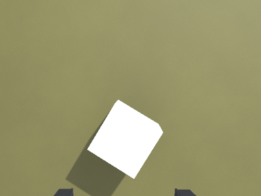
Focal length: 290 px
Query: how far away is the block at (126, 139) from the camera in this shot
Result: 15.3 centimetres
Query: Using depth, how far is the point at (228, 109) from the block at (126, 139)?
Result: 6.9 centimetres
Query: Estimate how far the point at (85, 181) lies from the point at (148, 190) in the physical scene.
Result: 4.0 centimetres
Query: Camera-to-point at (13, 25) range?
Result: 17.9 centimetres
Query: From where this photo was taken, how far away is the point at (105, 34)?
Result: 17.9 centimetres
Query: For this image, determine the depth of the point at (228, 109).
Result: 18.1 centimetres
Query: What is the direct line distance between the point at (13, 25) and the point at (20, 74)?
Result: 3.3 centimetres
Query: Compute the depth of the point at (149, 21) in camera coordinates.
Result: 17.8 centimetres
